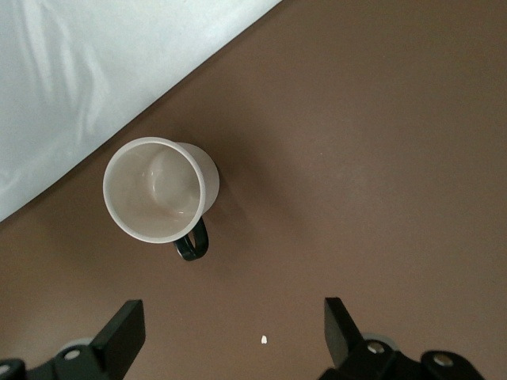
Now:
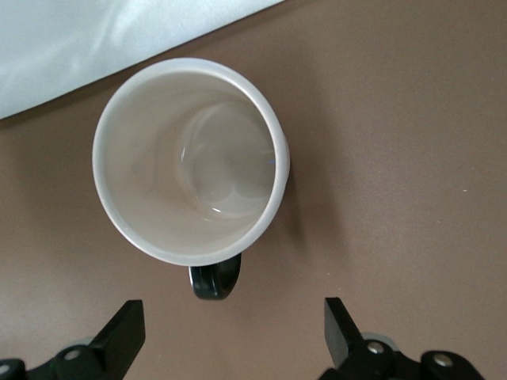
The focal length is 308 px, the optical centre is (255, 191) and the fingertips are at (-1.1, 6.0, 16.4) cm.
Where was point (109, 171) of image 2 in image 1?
[116, 207]
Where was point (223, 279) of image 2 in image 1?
[198, 248]
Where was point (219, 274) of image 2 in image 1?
[195, 246]
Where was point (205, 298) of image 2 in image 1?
[190, 259]
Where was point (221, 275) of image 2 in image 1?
[197, 246]
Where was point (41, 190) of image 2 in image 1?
[69, 238]
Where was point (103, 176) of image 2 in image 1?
[114, 210]
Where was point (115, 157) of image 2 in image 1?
[117, 199]
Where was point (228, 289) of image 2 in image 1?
[203, 252]
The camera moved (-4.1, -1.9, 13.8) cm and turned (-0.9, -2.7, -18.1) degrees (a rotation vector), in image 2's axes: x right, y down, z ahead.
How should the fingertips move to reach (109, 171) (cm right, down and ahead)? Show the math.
Same point in image 1: (116, 207)
Lens distortion: small
With the camera's turn undone = (116, 207) rotated by (0.9, 2.7, 18.1) degrees = (135, 161)
Disparity in x = 135 − 109 = 26 px
Pixels from centre = 135 − 255 = -120 px
Depth = (focal length × move right − pixels from centre × move ahead) / disparity = (308 × (-4.1) − (-120) × 13.8) / 26 = (-1262.8 − (-1656)) / 26 = 393.2 / 26 = 15.1 cm
Right of the camera = (x − centre x) × depth / focal length = (109 − 255) × 15.1 / 308 = -7.2 cm
Down from the camera = (y − centre y) × depth / focal length = (171 − 191) × 15.1 / 308 = -1.0 cm
From the fingertips = (right, down, depth) − fingertips = (-7.2, -1.0, 15.1) − (-1.1, 6.0, 16.4) = (-6.1, -7.0, -1.3) cm
Between the fingers? no
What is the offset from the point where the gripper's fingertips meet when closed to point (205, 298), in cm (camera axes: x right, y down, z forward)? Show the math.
Same point in image 1: (190, 259)
Lens distortion: small
With the camera's turn undone = (190, 259) rotated by (0.9, 2.7, 18.1) degrees = (188, 232)
Disparity in y = 232 − 298 = -66 px
Pixels from centre = 232 − 191 = 41 px
Depth = (focal length × move down − pixels from centre × move ahead) / disparity = (308 × (-1.9) − 41 × 13.8) / (-66) = (-585.2 − 565.8) / (-66) = -1151 / (-66) = 17.4 cm
Right of the camera = (x − centre x) × depth / focal length = (205 − 255) × 17.4 / 308 = -2.8 cm
Down from the camera = (y − centre y) × depth / focal length = (298 − 191) × 17.4 / 308 = 6.0 cm
From the fingertips = (right, down, depth) − fingertips = (-2.8, 6.0, 17.4) − (-1.1, 6.0, 16.4) = (-1.7, 0.0, 1.0) cm
Between the fingers? maybe
